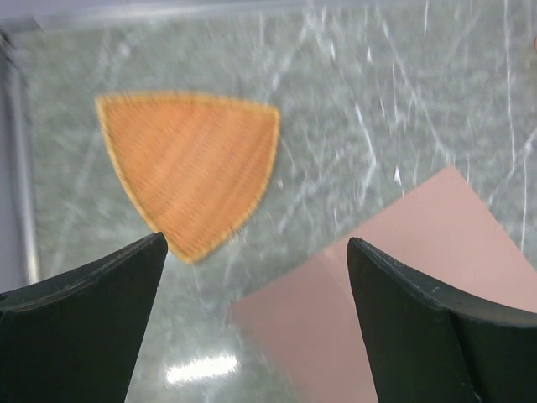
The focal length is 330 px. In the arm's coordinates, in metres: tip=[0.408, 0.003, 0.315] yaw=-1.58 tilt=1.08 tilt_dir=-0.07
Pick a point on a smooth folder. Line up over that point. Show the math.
Smooth folder: at (439, 230)
Going straight down, the gripper lands at: (237, 260)
Error right in the picture ≈ 0.295 m
Error up in the picture ≈ 0.048 m
Picture right, in the arm's axes = (cos(yaw), sin(yaw)) = (cos(-1.58), sin(-1.58)) = (-0.009, -1.000)
Picture up, in the arm's axes = (-sin(yaw), cos(yaw)) = (1.000, -0.009)
Move = error right × picture right + error up × picture up = 0.295 × (-0.009, -1.000) + 0.048 × (1.000, -0.009) = (0.045, -0.295) m
Target = tip + move = (0.408, 0.003) + (0.045, -0.295) = (0.453, -0.292) m
Distance to move = √(0.045² + (-0.295)²) = 0.298 m
Lined up before the move (within 0.02 m)? 0.298 ≥ 0.02, so no
